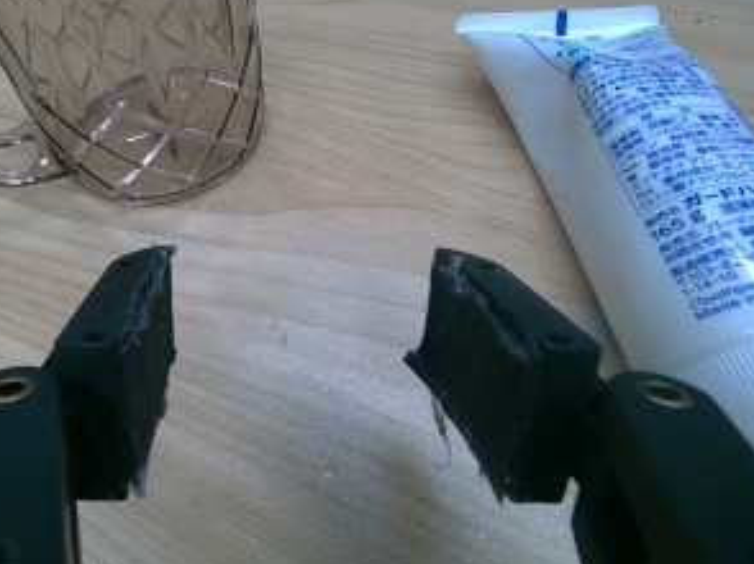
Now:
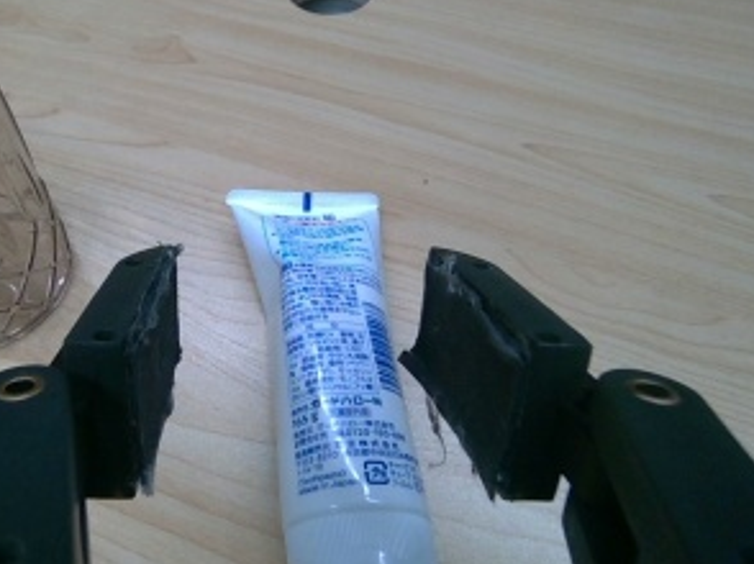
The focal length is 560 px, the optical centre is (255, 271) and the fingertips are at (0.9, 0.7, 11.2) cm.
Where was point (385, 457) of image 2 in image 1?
out of view
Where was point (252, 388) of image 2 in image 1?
[524, 237]
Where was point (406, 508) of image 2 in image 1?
out of view
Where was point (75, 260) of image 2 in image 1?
[265, 111]
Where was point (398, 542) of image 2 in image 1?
out of view
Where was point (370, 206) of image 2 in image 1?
[648, 22]
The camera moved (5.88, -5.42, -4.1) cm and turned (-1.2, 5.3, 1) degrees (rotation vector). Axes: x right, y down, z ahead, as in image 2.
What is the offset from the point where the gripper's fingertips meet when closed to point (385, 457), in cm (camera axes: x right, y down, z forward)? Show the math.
In image 1: out of view, so can't triangulate
Depth ≈ 14.4 cm
Right of the camera = (x − centre x) × depth ÷ focal length = (385 − 255) × 14.4 ÷ 560 = 3.3 cm
Down from the camera = (y − centre y) × depth ÷ focal length = (457 − 271) × 14.4 ÷ 560 = 4.8 cm
Offset = (right, down, depth) − fingertips = (3.3, 4.8, 14.4) − (0.9, 0.7, 11.2) = (2.4, 4.1, 3.2) cm
Would the fingertips close on that exact spot? no
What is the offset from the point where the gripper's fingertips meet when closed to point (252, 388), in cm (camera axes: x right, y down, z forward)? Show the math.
In image 1: (524, 237)
Lens distortion: small
With the camera's turn undone = (524, 237) rotated by (1.2, -5.3, -1) degrees = (462, 223)
Shift in x = 462 − 252 = 210 px
Pixels from centre = 462 − 255 = 207 px
Depth = (focal length × move right − pixels from centre × move ahead) ÷ shift = (560 × 5.88 − 207 × (-4.1)) ÷ 210 = (3292.8 − (-848.7)) ÷ 210 = 4141.5 ÷ 210 = 19.7 cm
Right of the camera = (x − centre x) × depth ÷ focal length = (252 − 255) × 19.7 ÷ 560 = -0.1 cm
Down from the camera = (y − centre y) × depth ÷ focal length = (388 − 271) × 19.7 ÷ 560 = 4.1 cm
Offset = (right, down, depth) − fingertips = (-0.1, 4.1, 19.7) − (0.9, 0.7, 11.2) = (-1.0, 3.4, 8.5) cm
Would the fingertips close on that exact spot? no
